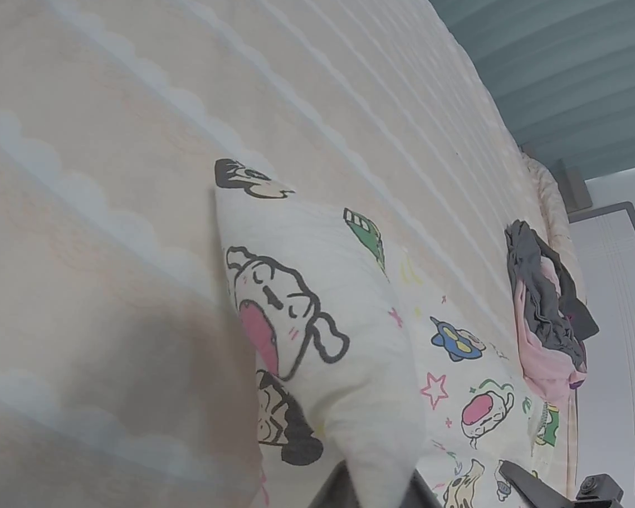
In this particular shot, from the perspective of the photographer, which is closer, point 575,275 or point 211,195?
point 211,195

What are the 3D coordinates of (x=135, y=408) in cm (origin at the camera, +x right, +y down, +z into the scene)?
(-7.4, 5.6, 9.6)

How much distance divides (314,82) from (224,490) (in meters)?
0.281

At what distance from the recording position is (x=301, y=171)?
0.630 feet

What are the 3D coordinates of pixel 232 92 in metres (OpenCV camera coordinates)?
(-0.055, -0.102, 0.176)

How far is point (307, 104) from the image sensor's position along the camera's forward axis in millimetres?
218

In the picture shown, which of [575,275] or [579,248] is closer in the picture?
[575,275]

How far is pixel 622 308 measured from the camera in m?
0.750

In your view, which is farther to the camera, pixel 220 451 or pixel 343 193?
pixel 343 193

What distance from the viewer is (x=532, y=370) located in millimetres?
370

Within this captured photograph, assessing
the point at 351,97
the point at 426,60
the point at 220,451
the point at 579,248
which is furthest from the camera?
the point at 579,248

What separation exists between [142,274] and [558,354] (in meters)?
0.572

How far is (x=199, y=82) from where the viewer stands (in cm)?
16.2

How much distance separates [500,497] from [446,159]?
398 millimetres

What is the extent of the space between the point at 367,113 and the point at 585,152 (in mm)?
1768

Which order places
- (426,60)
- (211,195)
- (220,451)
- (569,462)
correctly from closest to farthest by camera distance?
(220,451) → (211,195) → (426,60) → (569,462)

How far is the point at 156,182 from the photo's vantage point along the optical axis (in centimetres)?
13.2

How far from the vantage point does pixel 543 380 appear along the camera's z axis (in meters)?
0.357

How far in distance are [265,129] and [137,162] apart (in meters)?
0.082

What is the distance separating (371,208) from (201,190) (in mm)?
130

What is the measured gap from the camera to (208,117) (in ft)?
0.524

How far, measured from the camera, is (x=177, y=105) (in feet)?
0.492

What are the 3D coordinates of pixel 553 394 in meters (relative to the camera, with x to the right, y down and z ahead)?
(0.397, 0.226, 0.345)
